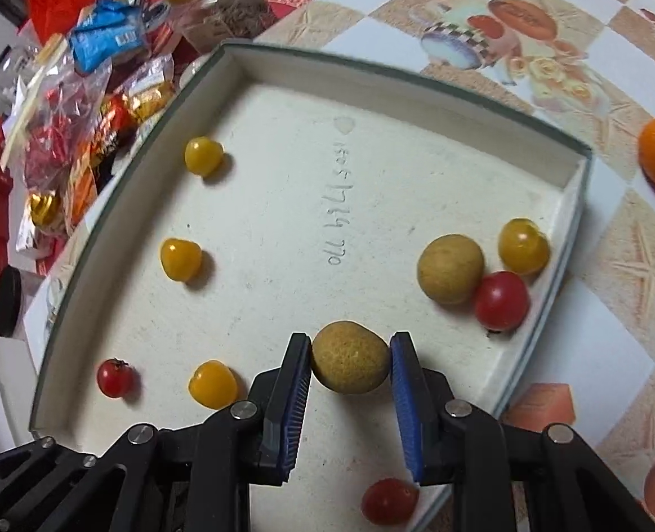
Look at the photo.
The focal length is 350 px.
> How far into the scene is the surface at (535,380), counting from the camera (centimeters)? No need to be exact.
12 centimeters
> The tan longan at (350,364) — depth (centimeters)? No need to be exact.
11 centimeters
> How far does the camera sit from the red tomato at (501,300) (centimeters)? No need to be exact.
11 centimeters
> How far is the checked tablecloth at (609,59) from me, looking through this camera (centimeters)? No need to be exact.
14 centimeters
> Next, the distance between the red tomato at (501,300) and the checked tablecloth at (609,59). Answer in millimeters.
193 millimeters
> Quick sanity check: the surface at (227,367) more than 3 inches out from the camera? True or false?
true
